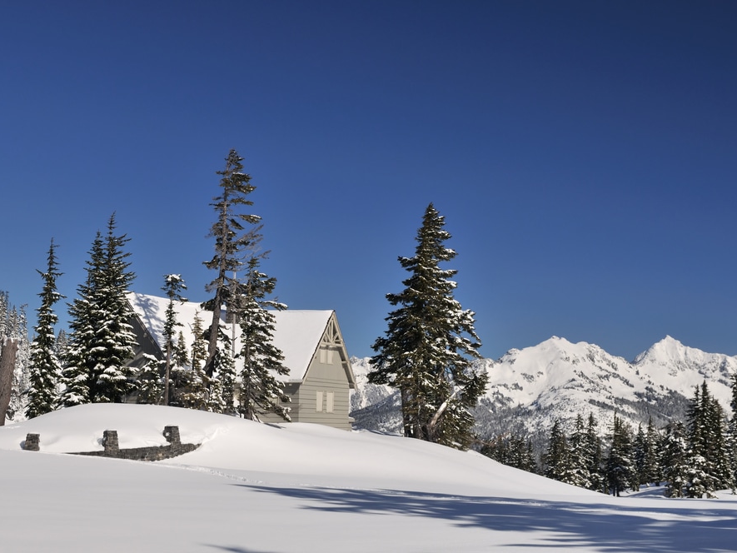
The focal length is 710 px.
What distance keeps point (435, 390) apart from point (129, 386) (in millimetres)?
17724

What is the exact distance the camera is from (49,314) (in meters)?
48.3

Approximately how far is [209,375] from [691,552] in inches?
1332

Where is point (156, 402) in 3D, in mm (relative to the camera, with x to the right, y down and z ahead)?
(-11962, 7144, 40535)

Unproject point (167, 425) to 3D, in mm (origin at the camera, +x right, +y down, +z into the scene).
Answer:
(-6790, 5064, 24242)

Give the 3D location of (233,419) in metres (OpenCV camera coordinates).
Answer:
(-5.30, 5.62, 28.08)

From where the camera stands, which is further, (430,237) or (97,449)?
(430,237)

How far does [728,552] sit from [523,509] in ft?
18.8

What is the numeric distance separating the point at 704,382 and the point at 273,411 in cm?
4964

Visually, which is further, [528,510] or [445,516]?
[528,510]

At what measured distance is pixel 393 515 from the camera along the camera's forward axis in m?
10.1

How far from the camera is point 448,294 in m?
43.2

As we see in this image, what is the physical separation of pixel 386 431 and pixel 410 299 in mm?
10606

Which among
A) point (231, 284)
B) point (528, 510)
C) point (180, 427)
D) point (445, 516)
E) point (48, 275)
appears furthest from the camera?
point (48, 275)

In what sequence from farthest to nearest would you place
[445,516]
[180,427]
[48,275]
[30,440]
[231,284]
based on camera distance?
1. [48,275]
2. [231,284]
3. [180,427]
4. [30,440]
5. [445,516]

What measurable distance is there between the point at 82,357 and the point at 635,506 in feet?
111

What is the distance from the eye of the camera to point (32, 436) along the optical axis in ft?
68.8

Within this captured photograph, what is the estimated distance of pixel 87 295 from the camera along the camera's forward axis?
4632 centimetres

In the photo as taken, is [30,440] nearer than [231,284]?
Yes

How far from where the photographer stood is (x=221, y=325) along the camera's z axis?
44621mm

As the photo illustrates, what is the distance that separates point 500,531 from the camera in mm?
8758

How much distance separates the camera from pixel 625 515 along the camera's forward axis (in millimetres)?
12172

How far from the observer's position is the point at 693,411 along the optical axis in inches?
2798
